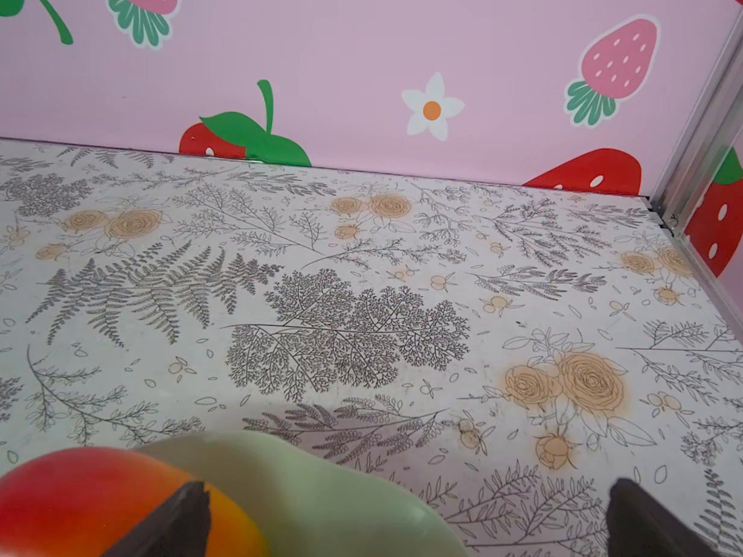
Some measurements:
Tell me the sideways distance I'd have to cover to line up with the reddest mango at x=42, y=536. Answer in a sentence. Answer: I'd say 8.4 centimetres to the left.
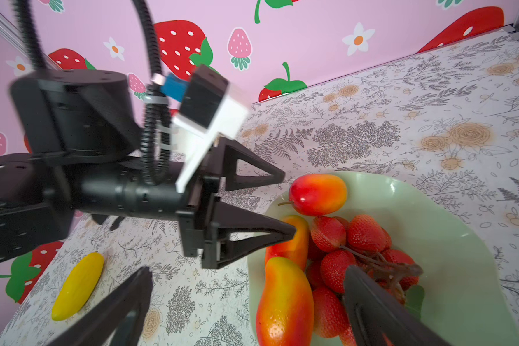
Tell me the sideways distance I'd have to cover to line up with the pale green fruit bowl at x=456, y=238. Answer in a sentence. Answer: I'd say 19.2 centimetres to the right.
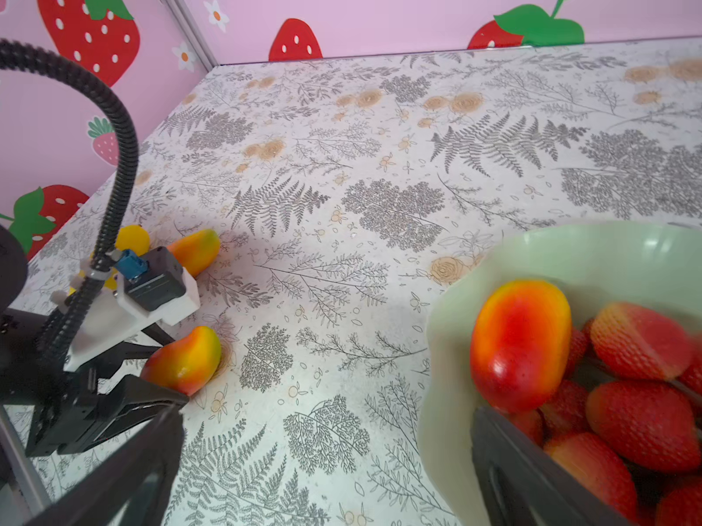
Tell me the sideways distance I'd have to cover to line up with the spare mango at x=196, y=250. Answer in a sentence. Answer: I'd say 15.6 centimetres to the left.
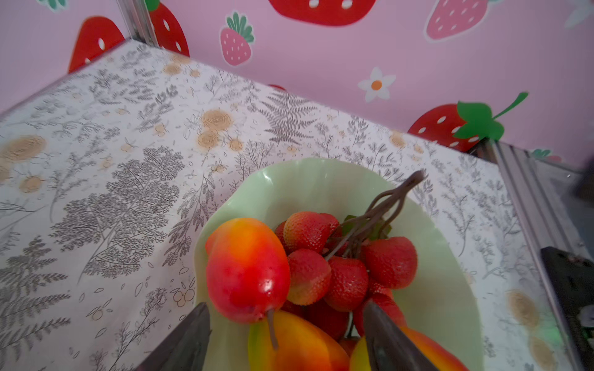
Tell me the sideways distance I'd have to cover to line up with the pale green fruit bowl at x=321, y=183. Answer in a sentence. Answer: I'd say 3.5 centimetres to the right.
